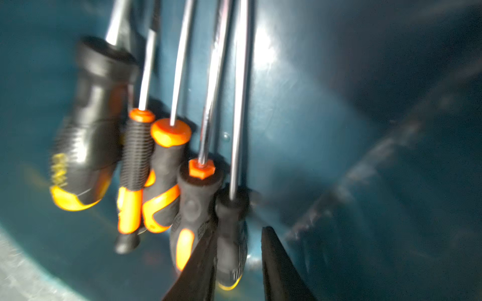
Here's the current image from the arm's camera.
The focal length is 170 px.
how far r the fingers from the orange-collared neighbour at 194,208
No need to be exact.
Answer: Close to 3 cm.
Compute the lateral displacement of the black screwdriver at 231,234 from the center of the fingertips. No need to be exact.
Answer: Something like 1 cm to the left.
